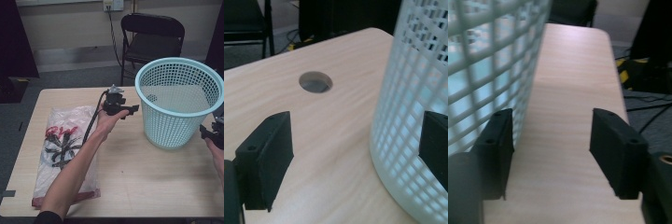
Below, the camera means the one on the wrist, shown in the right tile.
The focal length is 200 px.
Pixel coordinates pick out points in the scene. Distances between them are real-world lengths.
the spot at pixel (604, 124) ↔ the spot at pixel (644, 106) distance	130.7 centimeters
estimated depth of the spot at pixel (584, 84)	29.2 centimeters
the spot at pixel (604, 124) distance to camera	8.7 centimeters
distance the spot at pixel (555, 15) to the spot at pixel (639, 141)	100.1 centimeters
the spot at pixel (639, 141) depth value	7.3 centimeters
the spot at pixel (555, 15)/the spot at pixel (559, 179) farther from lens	the spot at pixel (555, 15)
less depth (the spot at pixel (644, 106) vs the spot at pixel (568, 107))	the spot at pixel (568, 107)
